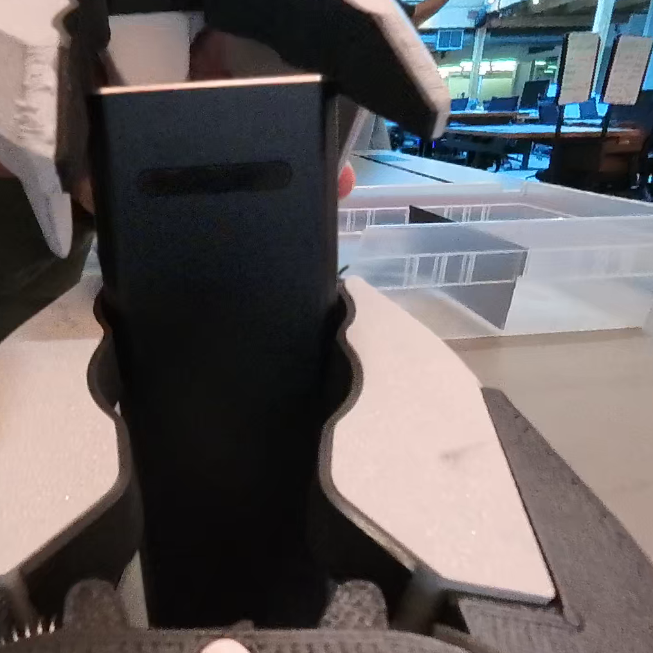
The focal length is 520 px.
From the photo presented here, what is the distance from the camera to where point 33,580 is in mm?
58

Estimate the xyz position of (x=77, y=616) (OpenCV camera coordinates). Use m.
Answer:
(-0.028, 0.032, 0.054)

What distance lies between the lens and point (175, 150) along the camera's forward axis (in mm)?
91

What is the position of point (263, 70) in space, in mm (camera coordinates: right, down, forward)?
(-19, -72, 142)

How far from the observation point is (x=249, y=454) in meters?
0.116

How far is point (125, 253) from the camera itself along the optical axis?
0.095 meters

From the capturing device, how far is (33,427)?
7.5 centimetres

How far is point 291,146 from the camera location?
0.317 feet

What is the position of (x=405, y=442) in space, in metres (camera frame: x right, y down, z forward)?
(0.011, 0.018, 0.085)

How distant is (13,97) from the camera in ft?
0.224

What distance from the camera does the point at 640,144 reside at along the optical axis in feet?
11.823

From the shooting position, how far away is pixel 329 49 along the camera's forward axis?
0.105 meters
